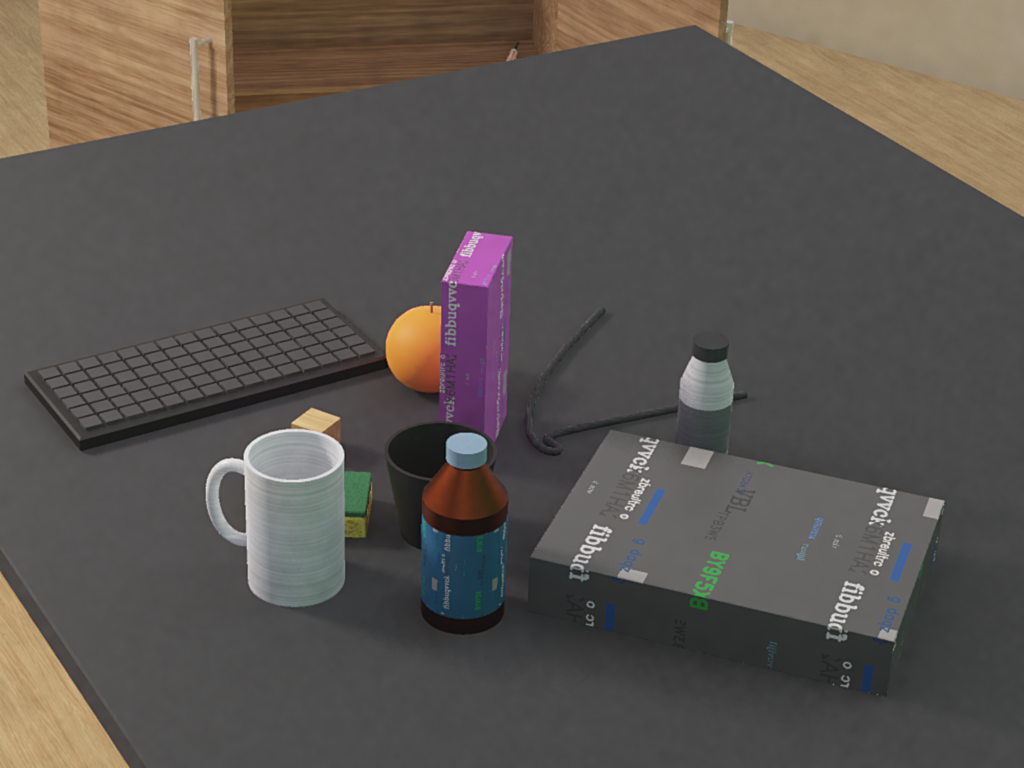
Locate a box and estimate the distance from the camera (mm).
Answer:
(476, 333), 1841 mm

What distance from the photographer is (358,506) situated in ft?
5.921

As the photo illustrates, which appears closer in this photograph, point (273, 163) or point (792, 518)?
point (792, 518)

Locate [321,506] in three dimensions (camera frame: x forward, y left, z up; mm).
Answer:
(1691, 144, -93)

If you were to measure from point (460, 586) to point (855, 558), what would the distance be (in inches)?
12.02

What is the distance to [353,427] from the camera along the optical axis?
6.433 feet

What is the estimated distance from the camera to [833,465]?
193.2 centimetres

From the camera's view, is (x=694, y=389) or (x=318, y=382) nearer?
(x=694, y=389)

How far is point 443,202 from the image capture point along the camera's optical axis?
2358 mm

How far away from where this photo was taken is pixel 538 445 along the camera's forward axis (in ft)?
6.343

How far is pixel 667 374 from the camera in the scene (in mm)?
2059

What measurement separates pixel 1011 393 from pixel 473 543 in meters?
0.630

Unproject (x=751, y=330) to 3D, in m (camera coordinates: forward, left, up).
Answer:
(2.137, -0.229, 0.051)

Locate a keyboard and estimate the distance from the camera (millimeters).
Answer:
(203, 373), 2002 millimeters

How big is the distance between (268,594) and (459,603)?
154 millimetres

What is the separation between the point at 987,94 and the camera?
16.060ft

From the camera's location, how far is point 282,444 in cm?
173.8

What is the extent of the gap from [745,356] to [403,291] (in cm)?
34.3

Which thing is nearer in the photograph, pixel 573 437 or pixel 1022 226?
pixel 573 437
